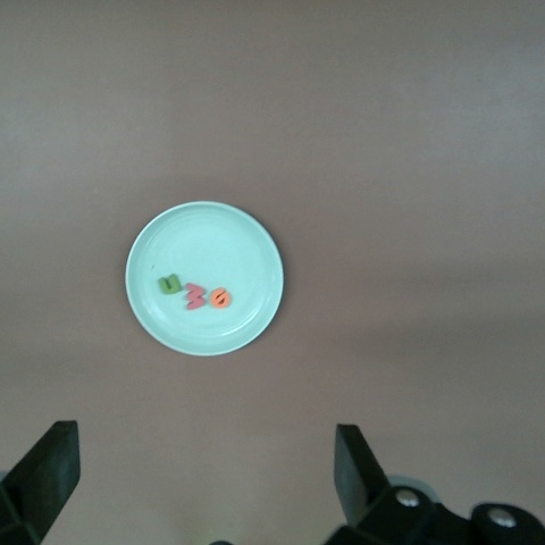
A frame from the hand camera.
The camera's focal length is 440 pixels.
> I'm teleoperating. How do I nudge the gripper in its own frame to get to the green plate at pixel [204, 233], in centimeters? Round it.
3 centimeters left / 7 centimeters up / 41 centimeters forward
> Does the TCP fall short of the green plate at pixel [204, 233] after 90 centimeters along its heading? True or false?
False
